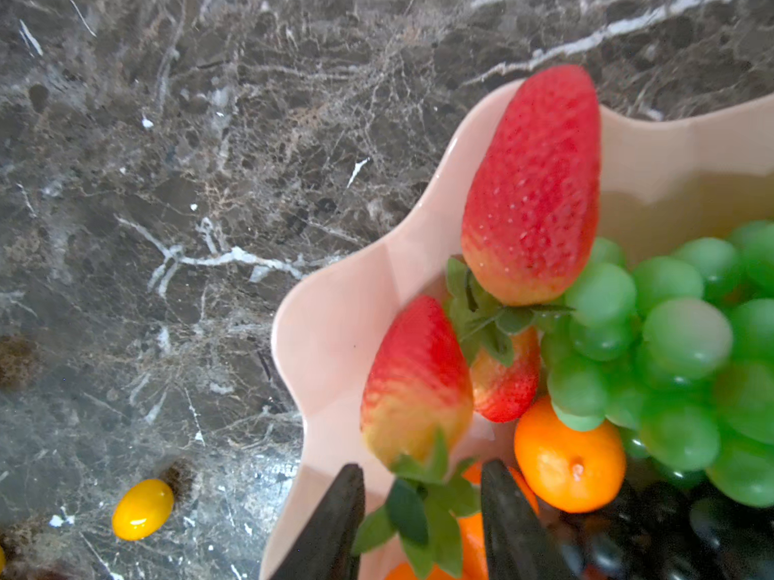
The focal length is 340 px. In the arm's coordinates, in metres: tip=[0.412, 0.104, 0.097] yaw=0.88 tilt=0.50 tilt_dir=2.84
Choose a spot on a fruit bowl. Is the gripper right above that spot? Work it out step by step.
Fruit bowl: at (700, 175)
Going straight down, the gripper lands at: (452, 389)
Offset right in the picture ≈ 0.086 m
Offset up in the picture ≈ 0.084 m
Picture right, in the arm's axes = (cos(yaw), sin(yaw)) = (cos(0.88), sin(0.88)) = (0.637, 0.771)
Picture up, in the arm's axes = (-sin(yaw), cos(yaw)) = (-0.771, 0.637)
Move = offset right × picture right + offset up × picture up = 0.086 × (0.637, 0.771) + 0.084 × (-0.771, 0.637) = (-0.010, 0.120) m
New position = tip + move = (0.412, 0.104) + (-0.010, 0.120) = (0.402, 0.224) m
Length of the move = √((-0.010)² + 0.120²) = 0.120 m
Lined up (within 0.02 m)? 0.120 ≥ 0.02, so no
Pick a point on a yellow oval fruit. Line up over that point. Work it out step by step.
Yellow oval fruit: at (144, 509)
Going straight down, the gripper lands at: (452, 389)
Offset right in the picture ≈ -0.172 m
Offset up in the picture ≈ -0.067 m
Picture right, in the arm's axes = (cos(yaw), sin(yaw)) = (cos(0.88), sin(0.88)) = (0.637, 0.771)
Picture up, in the arm's axes = (-sin(yaw), cos(yaw)) = (-0.771, 0.637)
Move = offset right × picture right + offset up × picture up = -0.172 × (0.637, 0.771) + (-0.067) × (-0.771, 0.637) = (-0.058, -0.175) m
New position = tip + move = (0.412, 0.104) + (-0.058, -0.175) = (0.354, -0.071) m
Length of the move = √((-0.058)² + (-0.175)²) = 0.184 m
Lined up already (within 0.02 m)? 0.184 ≥ 0.02, so no
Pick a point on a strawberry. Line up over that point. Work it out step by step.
Strawberry: at (530, 208)
Going straight down, the gripper lands at: (452, 389)
Offset right in the picture ≈ 0.029 m
Offset up in the picture ≈ 0.069 m
Picture right, in the arm's axes = (cos(yaw), sin(yaw)) = (cos(0.88), sin(0.88)) = (0.637, 0.771)
Picture up, in the arm's axes = (-sin(yaw), cos(yaw)) = (-0.771, 0.637)
Move = offset right × picture right + offset up × picture up = 0.029 × (0.637, 0.771) + 0.069 × (-0.771, 0.637) = (-0.035, 0.066) m
New position = tip + move = (0.412, 0.104) + (-0.035, 0.066) = (0.377, 0.170) m
Length of the move = √((-0.035)² + 0.066²) = 0.075 m
Lined up already (within 0.02 m)? 0.075 ≥ 0.02, so no
